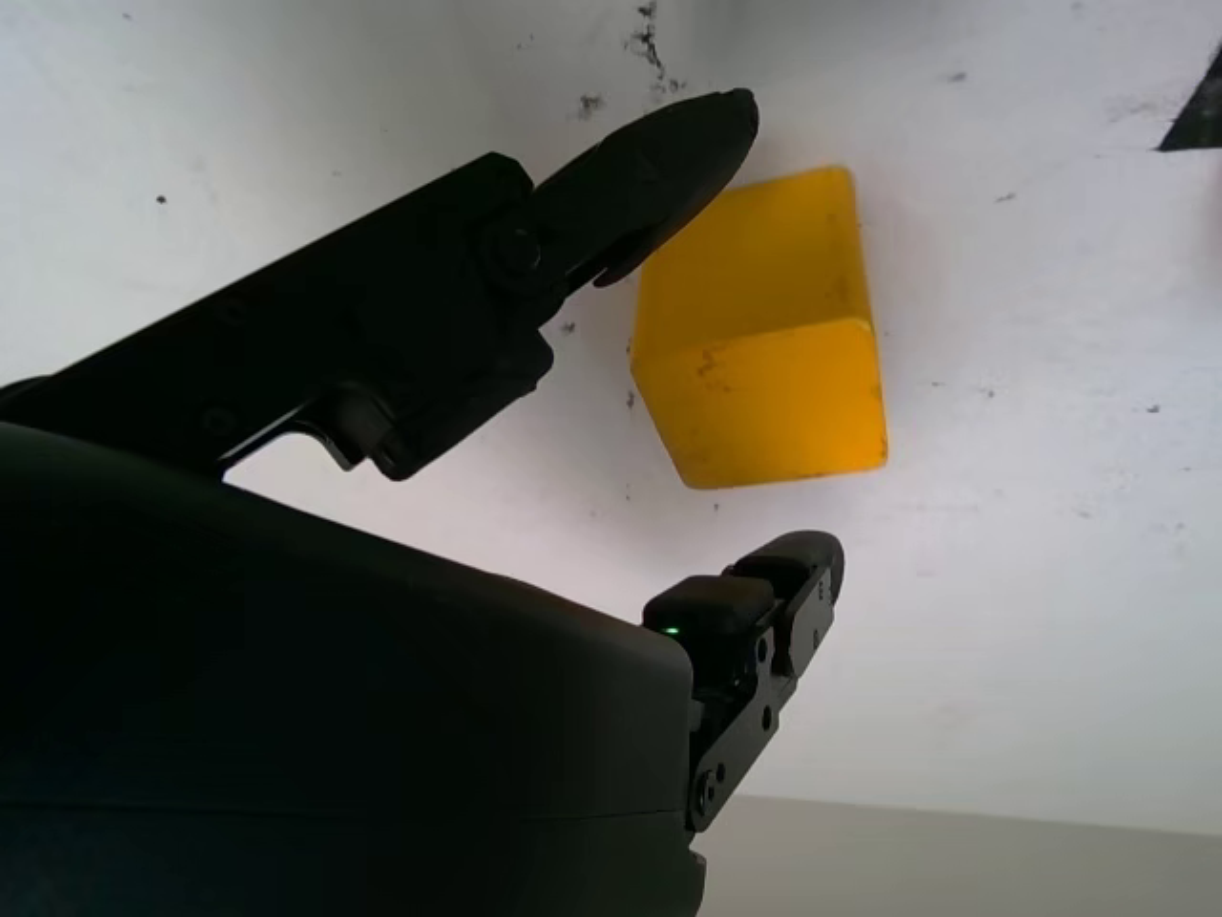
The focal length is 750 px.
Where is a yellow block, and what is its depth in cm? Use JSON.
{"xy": [764, 354], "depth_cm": 14.2}
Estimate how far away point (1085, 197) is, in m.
0.162
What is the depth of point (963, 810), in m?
0.605
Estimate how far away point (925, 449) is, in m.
0.237
